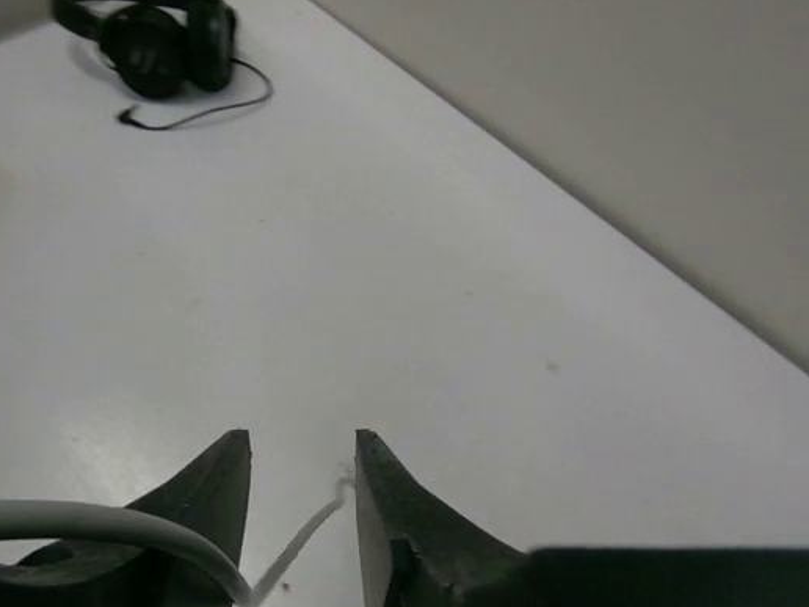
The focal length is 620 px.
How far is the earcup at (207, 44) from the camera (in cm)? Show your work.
Physical span: about 3.9 cm
Edges: (188, 44), (232, 44)
Span in the image = 232 - 188 = 44 px
Depth = focal length * physical span / span in the image = 620 * 3.9 / 44 = 55.0 cm
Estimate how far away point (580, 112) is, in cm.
47.4
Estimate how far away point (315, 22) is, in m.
0.626
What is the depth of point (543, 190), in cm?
52.3
